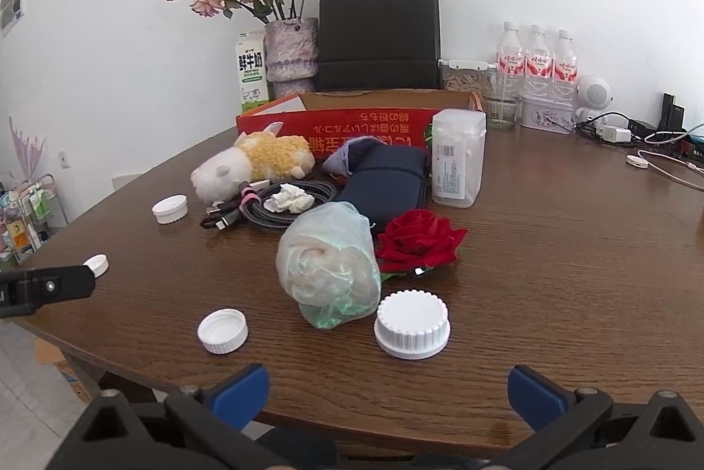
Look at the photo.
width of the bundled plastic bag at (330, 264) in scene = 5.5 centimeters.
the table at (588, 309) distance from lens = 21.6 centimeters.
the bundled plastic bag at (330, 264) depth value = 19.0 centimeters.
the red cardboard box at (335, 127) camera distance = 43.3 centimeters.
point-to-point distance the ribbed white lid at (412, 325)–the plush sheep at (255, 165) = 28.0 centimeters.
